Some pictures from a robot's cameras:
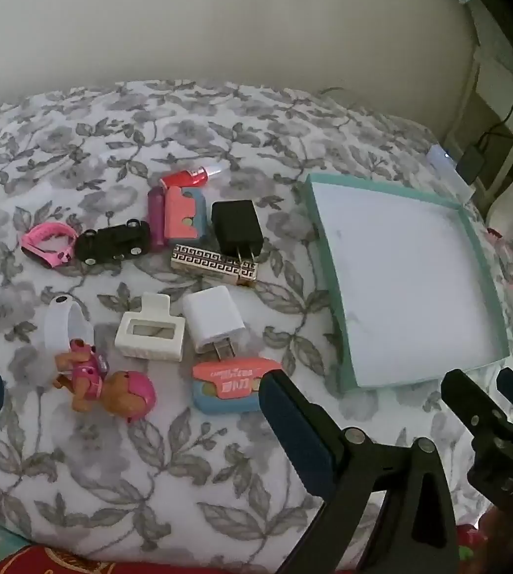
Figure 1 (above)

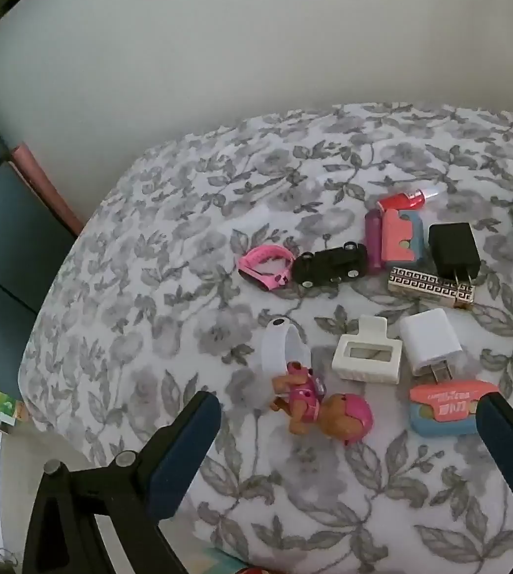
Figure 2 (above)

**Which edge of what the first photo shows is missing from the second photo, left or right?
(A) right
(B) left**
(A)

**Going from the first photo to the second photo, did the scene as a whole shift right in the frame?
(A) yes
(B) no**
(A)

